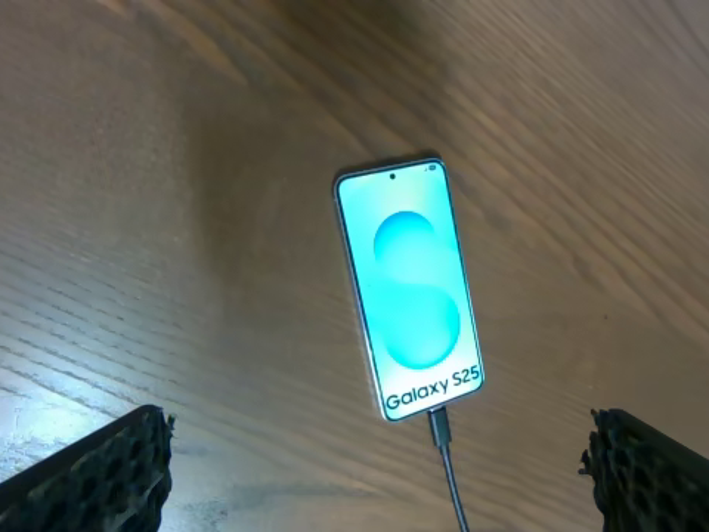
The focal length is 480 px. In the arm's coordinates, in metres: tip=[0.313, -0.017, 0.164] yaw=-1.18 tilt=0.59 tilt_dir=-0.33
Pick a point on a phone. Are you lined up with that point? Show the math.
Phone: pixel (393, 197)
Going straight down, the gripper lands at: (245, 321)
Gap right in the image ≈ 0.080 m
Gap up in the image ≈ 0.068 m
Image right, in the arm's axes = (cos(yaw), sin(yaw)) = (cos(-1.18), sin(-1.18)) = (0.381, -0.925)
Image up, in the arm's axes = (-sin(yaw), cos(yaw)) = (0.925, 0.381)
Move = gap right × image right + gap up × image up = 0.080 × (0.381, -0.925) + 0.068 × (0.925, 0.381) = (0.093, -0.048) m
Target = tip + move = (0.313, -0.017) + (0.093, -0.048) = (0.406, -0.065) m
Length of the move = √(0.093² + (-0.048)²) = 0.105 m
Lined up (within 0.02 m)? 0.105 ≥ 0.02, so no
